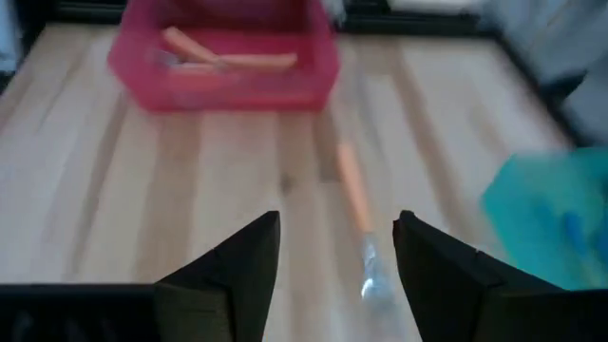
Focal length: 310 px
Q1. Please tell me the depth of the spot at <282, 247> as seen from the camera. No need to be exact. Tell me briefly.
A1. Around 30 centimetres.

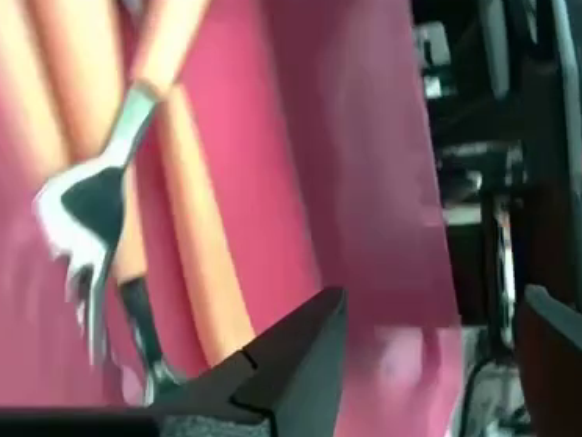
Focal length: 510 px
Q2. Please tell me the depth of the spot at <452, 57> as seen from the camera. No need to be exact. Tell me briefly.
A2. Around 58 centimetres.

